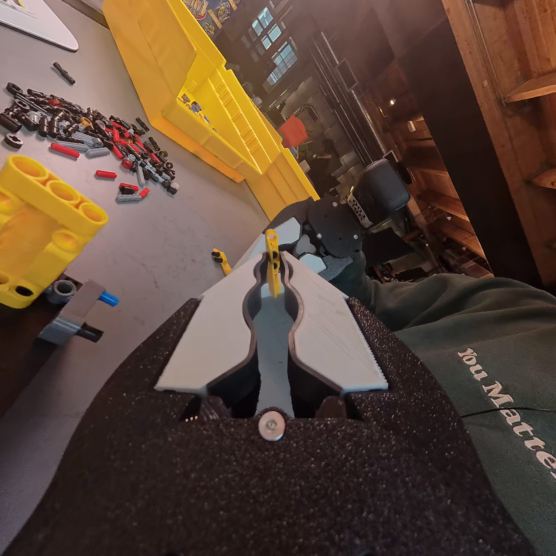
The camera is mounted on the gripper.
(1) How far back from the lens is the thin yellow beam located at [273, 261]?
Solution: 14.2 centimeters.
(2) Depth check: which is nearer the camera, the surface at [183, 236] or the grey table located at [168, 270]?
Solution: The grey table located at [168, 270].
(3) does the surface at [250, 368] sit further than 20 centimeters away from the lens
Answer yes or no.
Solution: No.
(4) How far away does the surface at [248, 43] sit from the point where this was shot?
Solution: 375.1 centimeters.
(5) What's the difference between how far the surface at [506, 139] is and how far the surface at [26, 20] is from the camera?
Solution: 284.2 centimeters.
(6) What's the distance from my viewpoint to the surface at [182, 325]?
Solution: 8.3 centimeters.
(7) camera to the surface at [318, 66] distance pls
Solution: 412.9 centimeters.
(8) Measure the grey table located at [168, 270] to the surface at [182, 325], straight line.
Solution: 12.6 centimeters.
